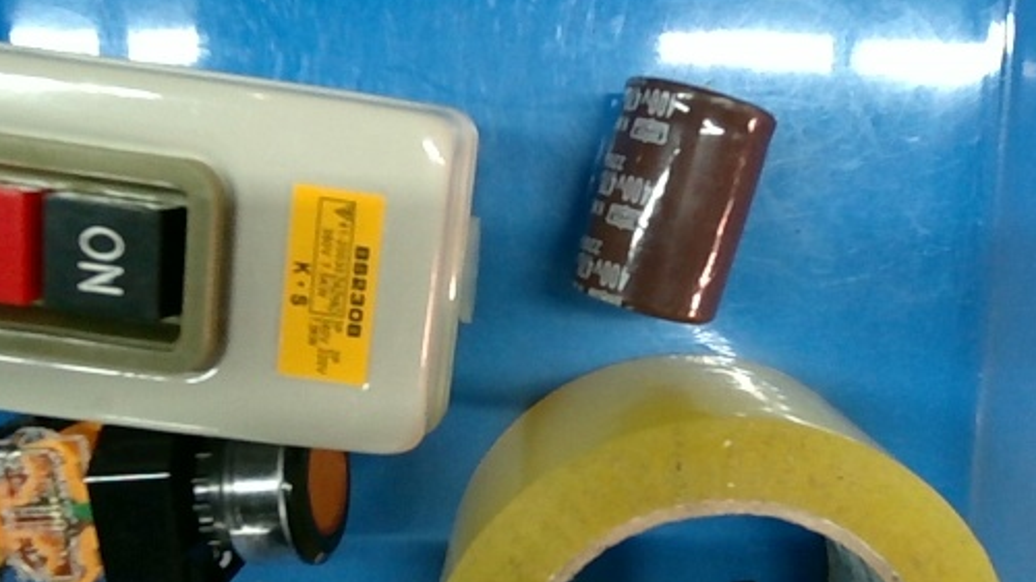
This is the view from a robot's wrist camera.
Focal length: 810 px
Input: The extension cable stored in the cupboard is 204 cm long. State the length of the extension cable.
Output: 204 cm
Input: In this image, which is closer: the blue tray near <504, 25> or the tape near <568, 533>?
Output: the tape
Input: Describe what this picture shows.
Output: A switch box with red and black buttons, a brown cylindrical capacitor, a roll of clear yellowish tape and a push-button part with an orange face lie on a shiny blue surface.
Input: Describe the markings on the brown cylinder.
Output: It has pale printed lettering and numbers, including "400V", repeated along one side.
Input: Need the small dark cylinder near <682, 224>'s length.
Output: 4.2 centimeters
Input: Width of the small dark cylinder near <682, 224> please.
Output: 2.9 centimeters
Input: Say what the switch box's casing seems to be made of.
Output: The casing seems to be made of smooth, glossy plastic.
